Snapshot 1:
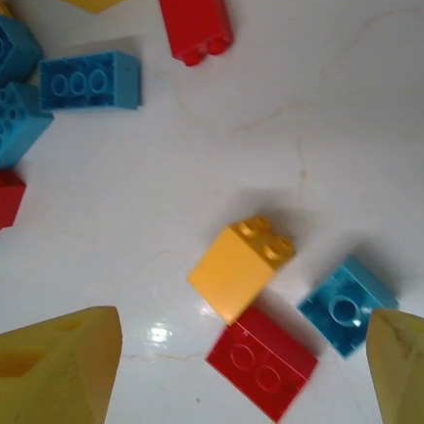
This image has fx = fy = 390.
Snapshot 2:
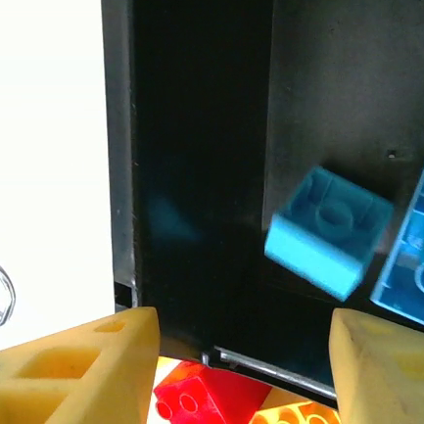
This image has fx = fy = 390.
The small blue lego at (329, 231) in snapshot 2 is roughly three centimetres across.
